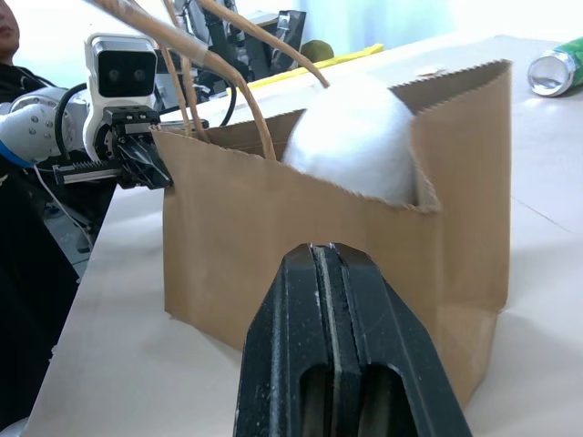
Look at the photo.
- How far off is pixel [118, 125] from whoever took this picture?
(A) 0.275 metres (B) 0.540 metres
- A
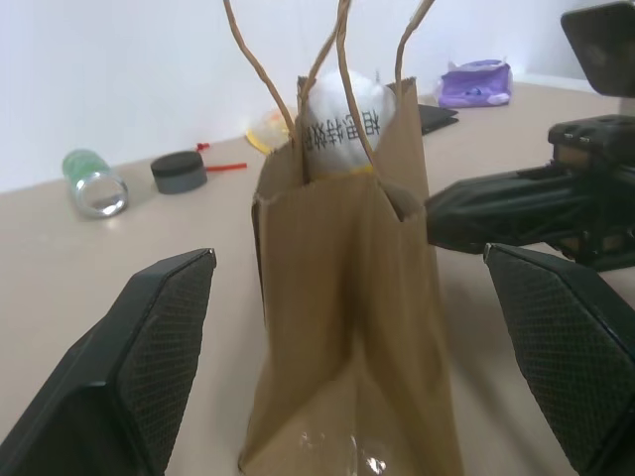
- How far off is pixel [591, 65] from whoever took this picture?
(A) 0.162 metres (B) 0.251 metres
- A
